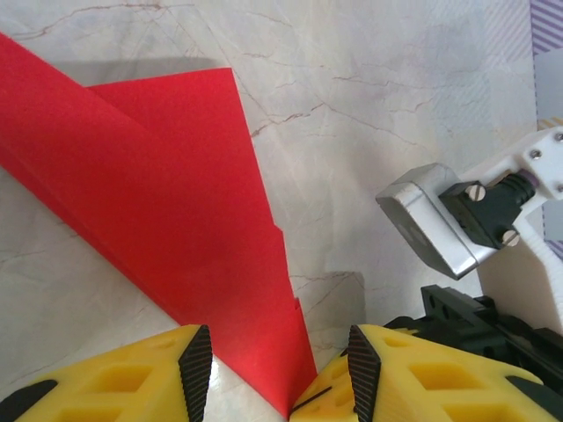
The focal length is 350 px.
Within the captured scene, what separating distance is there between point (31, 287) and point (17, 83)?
0.05 metres

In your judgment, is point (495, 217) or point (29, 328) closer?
point (29, 328)

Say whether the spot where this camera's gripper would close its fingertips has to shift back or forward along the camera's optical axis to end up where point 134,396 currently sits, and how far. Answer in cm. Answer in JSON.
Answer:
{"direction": "back", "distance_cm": 3.4}

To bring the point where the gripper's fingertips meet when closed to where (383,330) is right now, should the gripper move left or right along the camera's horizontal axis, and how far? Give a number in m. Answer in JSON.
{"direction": "right", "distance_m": 0.025}

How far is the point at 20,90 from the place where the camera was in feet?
0.28

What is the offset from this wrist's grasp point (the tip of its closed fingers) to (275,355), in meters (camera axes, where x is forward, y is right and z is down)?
(0.048, -0.001, 0.023)

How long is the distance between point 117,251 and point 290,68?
10.4 cm

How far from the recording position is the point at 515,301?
136 millimetres

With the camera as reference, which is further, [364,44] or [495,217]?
[364,44]

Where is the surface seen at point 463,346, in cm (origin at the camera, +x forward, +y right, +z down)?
(12.1, 6.6, 4.8)

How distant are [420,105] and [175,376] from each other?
223 mm

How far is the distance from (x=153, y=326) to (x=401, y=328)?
0.11 meters

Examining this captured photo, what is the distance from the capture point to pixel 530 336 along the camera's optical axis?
0.411ft

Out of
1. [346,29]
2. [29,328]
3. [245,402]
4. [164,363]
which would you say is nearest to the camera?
[164,363]

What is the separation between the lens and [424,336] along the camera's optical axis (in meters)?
0.14

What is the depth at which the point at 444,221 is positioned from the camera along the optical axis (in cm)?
12.6

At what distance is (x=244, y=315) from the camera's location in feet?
0.43

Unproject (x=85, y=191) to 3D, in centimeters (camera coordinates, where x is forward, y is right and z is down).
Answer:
(9.6, -5.3, -0.6)

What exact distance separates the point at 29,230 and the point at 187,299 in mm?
50

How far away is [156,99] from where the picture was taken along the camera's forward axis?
4.30 inches

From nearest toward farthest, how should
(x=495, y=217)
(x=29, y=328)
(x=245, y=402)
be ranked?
(x=29, y=328) < (x=495, y=217) < (x=245, y=402)

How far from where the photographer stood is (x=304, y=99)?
0.16m

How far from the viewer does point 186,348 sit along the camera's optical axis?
75 mm

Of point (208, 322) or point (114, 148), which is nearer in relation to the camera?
point (114, 148)

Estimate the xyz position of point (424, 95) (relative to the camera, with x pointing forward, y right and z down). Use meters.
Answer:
(0.233, 0.100, -0.079)

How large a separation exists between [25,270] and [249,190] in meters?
0.07

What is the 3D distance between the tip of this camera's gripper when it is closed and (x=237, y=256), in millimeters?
43
